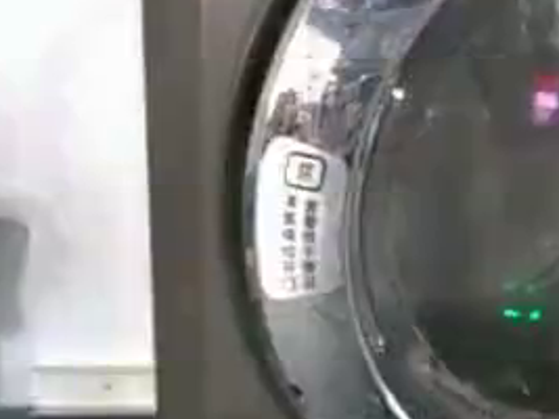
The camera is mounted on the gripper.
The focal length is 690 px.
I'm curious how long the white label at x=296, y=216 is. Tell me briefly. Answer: Around 9.4 cm, longest side.
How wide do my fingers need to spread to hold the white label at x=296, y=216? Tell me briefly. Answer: Probably around 5.0 cm.
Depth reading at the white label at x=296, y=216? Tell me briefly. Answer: I'd estimate 41.5 cm.
